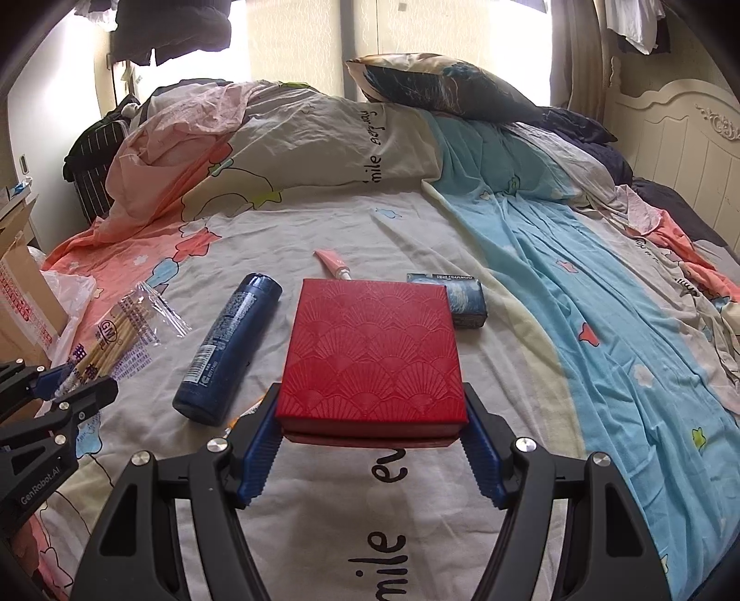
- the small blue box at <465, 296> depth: 217 mm.
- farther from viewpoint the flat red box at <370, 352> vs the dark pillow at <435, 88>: The dark pillow.
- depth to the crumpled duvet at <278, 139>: 386 mm.
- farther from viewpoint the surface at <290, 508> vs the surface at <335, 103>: The surface at <335, 103>.
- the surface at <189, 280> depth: 281 mm.
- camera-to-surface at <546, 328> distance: 206 mm.
